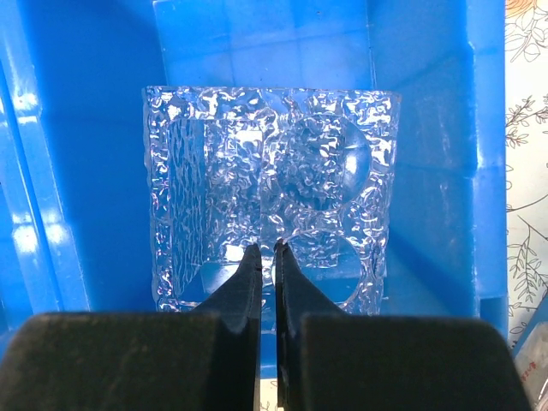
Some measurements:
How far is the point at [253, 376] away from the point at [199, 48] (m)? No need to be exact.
0.20m

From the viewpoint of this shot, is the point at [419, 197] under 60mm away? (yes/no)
no

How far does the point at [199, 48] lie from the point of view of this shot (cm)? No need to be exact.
20cm

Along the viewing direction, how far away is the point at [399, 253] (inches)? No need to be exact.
7in

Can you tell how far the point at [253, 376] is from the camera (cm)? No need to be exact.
6cm

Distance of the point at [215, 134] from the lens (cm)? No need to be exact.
14cm

